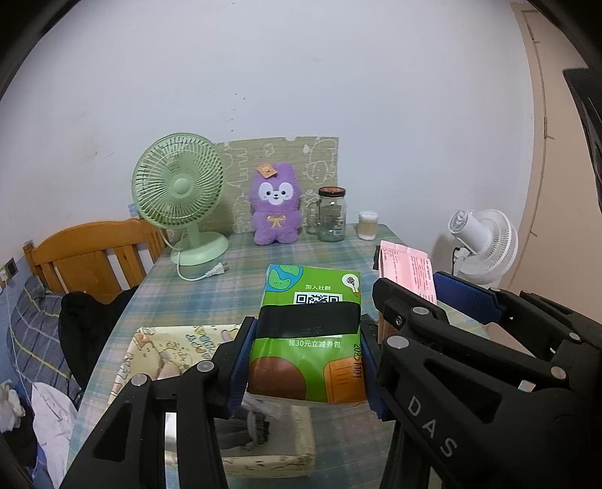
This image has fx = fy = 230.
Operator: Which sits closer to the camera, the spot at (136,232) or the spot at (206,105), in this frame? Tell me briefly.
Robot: The spot at (206,105) is closer to the camera.
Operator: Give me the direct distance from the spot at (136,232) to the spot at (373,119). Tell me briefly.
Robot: 82.8cm
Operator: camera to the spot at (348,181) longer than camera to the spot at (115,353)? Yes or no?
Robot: yes
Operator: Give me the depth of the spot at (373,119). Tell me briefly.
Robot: Roughly 58.1cm from the viewpoint.
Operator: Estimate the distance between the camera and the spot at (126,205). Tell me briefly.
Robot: Its depth is about 58.2cm.
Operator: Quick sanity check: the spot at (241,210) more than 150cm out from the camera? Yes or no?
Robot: no
